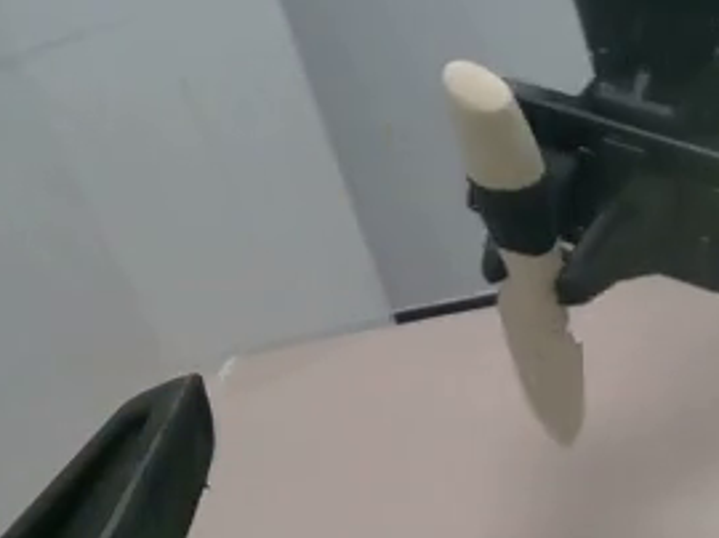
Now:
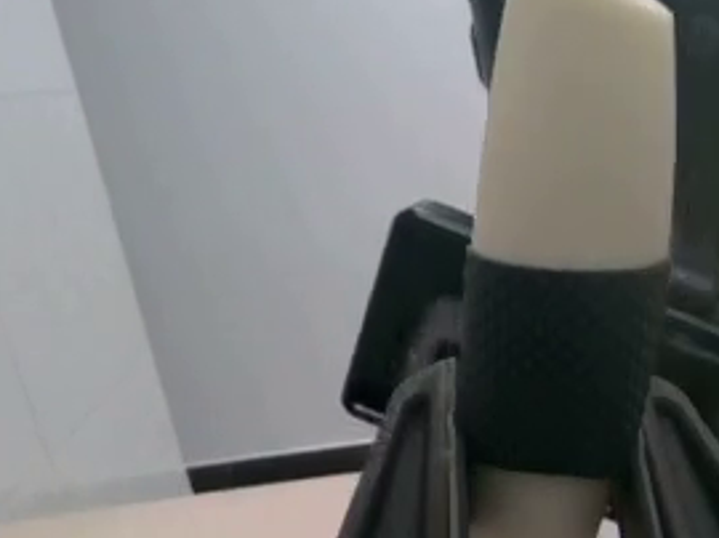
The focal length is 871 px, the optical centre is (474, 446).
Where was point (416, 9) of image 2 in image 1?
out of view
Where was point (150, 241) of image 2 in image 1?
[345, 102]
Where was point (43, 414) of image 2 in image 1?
[271, 269]
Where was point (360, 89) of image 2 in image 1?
out of view
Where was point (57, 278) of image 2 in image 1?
[269, 148]
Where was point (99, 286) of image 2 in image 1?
[305, 152]
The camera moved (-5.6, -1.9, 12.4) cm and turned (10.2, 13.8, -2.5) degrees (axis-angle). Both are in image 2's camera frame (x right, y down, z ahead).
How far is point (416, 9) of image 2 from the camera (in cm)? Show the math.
Same point in image 1: out of view, so can't triangulate
Depth by eye ≈ 193.5 cm
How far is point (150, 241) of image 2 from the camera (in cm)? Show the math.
Same point in image 1: (345, 102)
Lens distortion: small
Corrected for the turn = (345, 102) rotated by (-10.2, -13.8, 2.5) degrees = (144, 246)
Disparity in x = 144 - 150 = -6 px, too small to triangulate
Depth by eye ≈ 206.5 cm
